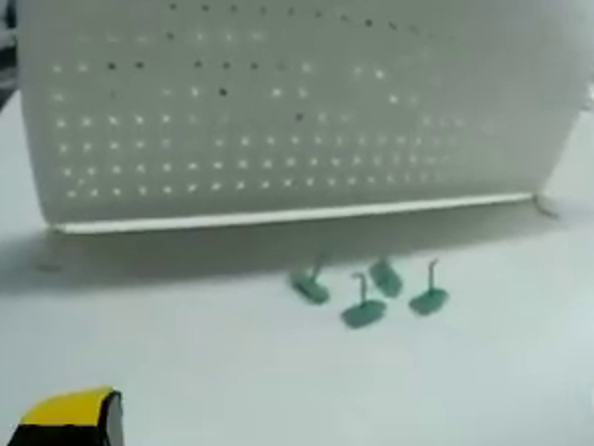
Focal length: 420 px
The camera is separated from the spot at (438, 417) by 30.6 cm.
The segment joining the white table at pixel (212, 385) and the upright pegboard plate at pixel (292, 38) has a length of 30.0 cm.
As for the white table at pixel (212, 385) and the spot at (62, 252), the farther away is the spot at (62, 252).
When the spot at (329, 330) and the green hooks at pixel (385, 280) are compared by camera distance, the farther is the green hooks at pixel (385, 280).
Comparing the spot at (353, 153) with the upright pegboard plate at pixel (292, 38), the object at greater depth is the spot at (353, 153).
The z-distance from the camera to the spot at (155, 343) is 33.1 cm.
